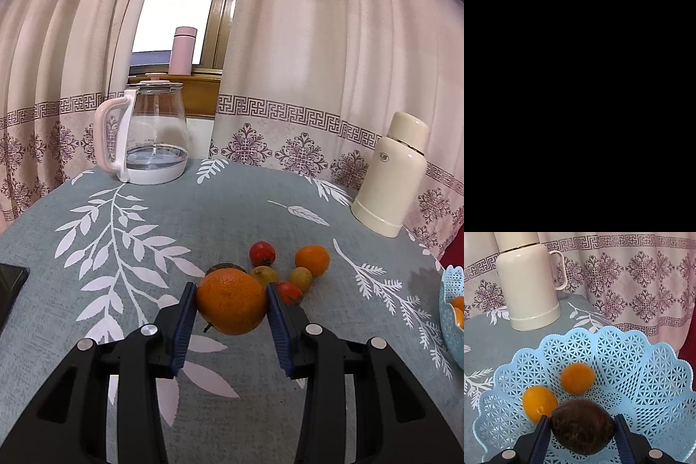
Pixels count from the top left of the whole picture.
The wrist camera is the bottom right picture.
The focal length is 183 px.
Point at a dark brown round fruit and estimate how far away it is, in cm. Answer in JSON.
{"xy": [583, 430], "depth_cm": 10.2}
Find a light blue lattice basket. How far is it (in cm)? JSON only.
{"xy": [658, 379], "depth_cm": 19.2}
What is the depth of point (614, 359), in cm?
23.5
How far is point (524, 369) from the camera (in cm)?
22.4
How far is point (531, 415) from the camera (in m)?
0.183
